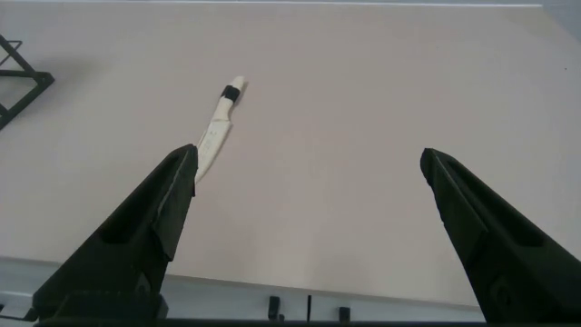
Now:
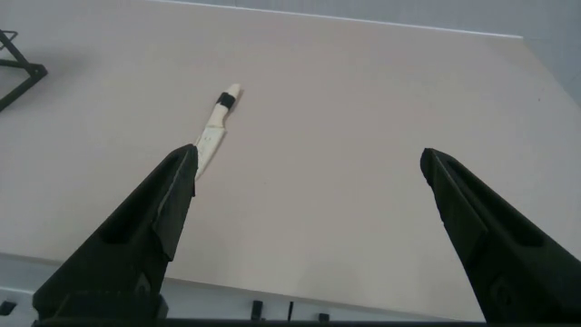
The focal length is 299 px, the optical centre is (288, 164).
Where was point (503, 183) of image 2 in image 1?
[530, 159]
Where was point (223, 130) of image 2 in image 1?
[229, 123]
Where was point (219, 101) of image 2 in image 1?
[223, 94]
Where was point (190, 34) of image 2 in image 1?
[192, 32]
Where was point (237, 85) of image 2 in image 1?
[241, 77]
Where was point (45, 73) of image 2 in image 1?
[52, 80]
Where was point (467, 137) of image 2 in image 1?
[486, 114]
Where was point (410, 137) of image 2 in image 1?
[424, 118]
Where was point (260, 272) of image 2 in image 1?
[270, 266]
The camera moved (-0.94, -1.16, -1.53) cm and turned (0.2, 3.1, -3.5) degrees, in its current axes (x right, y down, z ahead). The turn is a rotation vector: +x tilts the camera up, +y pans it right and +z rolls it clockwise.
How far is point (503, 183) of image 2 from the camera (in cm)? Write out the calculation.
In image 1: (530, 159)
Lens distortion: small
Corrected for the turn = (530, 159) rotated by (-0.2, -3.1, 3.5) degrees = (504, 174)
Disparity in y = 174 - 183 = -9 px, too small to triangulate
Depth: about 37.1 cm
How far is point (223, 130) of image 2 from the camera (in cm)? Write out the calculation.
In image 1: (229, 123)
Lens distortion: small
Corrected for the turn = (229, 123) rotated by (-0.2, -3.1, 3.5) degrees = (215, 120)
Disparity in y = 120 - 130 = -10 px
Pixels from centre = 120 - 164 = -44 px
Depth = (focal length * move down - pixels from centre * move ahead) / disparity = (299 * (-1.16) - (-44) * (-1.53)) / (-10) = (-346.84 - 67.32) / (-10) = -414.16 / (-10) = 41.4 cm
